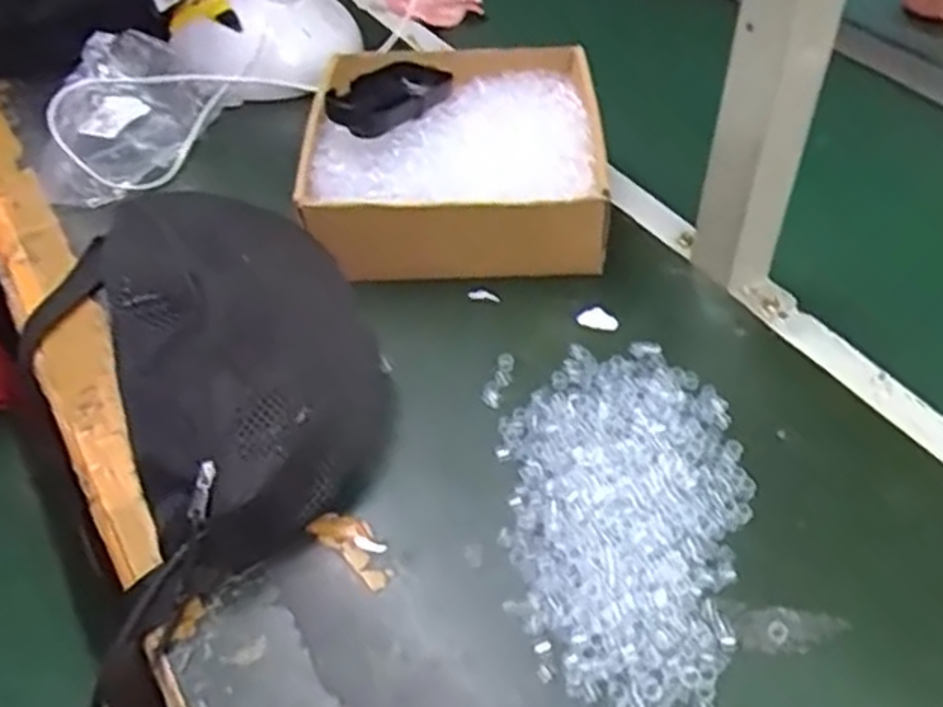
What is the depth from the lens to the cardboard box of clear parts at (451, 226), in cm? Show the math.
Opposite edges: (297, 164), (607, 164)
Physical span across the line of sight ~ 22.9 cm
Span in the image = 607 - 297 = 310 px
Focal length ~ 880 px
Depth = focal length * physical span / span in the image = 880 * 22.9 / 310 = 65.0 cm
